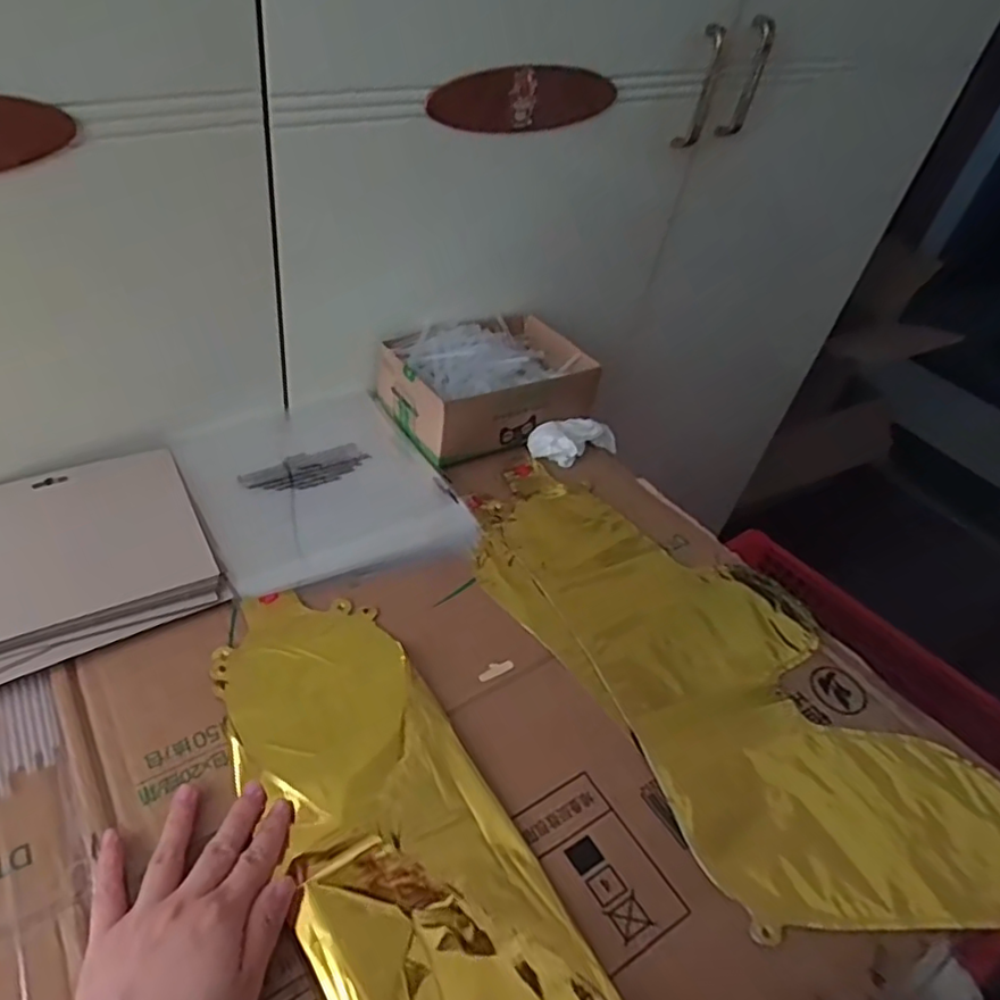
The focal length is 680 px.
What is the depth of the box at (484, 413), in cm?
68.0
